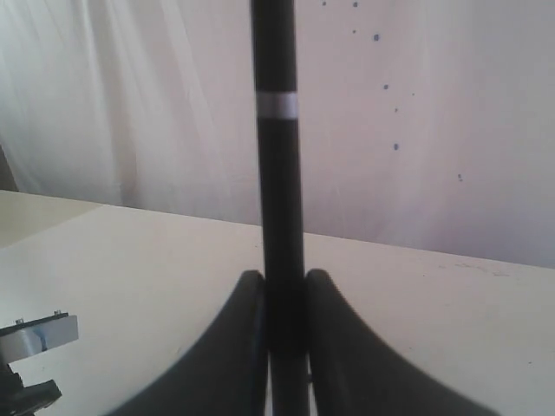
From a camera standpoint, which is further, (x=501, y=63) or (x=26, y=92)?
(x=26, y=92)

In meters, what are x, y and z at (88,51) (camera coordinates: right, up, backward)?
(-0.543, 0.397, -1.243)

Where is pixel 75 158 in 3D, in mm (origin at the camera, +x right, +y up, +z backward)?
(-726, 113, -1552)

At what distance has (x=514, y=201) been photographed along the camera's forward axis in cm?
63.4

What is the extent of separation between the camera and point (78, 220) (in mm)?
1198

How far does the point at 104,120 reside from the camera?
4.366 ft

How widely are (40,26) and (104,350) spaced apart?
3.848ft

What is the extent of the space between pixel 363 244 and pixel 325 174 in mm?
171

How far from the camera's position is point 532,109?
1.882 ft

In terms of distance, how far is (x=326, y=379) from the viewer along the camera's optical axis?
0.076 metres

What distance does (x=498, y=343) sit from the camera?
1.532ft

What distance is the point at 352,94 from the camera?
74.0 centimetres

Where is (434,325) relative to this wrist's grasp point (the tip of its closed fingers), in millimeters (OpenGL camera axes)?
(187, -129, -394)

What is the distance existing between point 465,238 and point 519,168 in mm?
148

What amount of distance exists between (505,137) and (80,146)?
1.338 m

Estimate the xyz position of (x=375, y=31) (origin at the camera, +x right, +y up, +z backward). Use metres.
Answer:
(0.154, 0.246, -0.670)

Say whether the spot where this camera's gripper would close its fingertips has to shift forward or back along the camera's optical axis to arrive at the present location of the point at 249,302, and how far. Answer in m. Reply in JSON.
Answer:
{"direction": "back", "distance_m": 0.022}

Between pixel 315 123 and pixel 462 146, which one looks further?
pixel 315 123

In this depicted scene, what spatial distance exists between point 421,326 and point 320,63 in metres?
0.466

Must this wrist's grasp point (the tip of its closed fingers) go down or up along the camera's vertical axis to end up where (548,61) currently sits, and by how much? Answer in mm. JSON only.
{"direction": "up", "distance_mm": 194}

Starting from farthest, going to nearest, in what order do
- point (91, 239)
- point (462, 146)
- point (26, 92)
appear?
point (26, 92) > point (91, 239) > point (462, 146)

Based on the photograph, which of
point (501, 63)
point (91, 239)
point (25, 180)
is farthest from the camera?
point (25, 180)

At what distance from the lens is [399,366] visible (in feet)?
0.235

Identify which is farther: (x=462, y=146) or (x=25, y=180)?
(x=25, y=180)

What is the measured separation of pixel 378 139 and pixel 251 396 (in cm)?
69.6

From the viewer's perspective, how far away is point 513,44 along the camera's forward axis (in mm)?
558

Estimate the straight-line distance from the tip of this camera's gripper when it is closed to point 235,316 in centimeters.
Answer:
3.1
